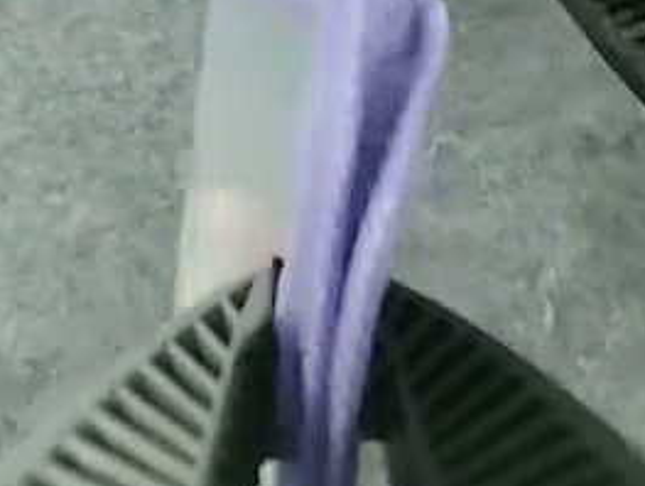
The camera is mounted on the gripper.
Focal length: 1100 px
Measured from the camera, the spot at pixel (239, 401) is 4.3 inches away.
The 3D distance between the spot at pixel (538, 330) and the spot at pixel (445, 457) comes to 10.9 inches.
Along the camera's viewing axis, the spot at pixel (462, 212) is 15.3 inches out.
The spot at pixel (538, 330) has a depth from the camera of 14.6 inches.
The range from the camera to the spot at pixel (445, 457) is 4.0 inches.
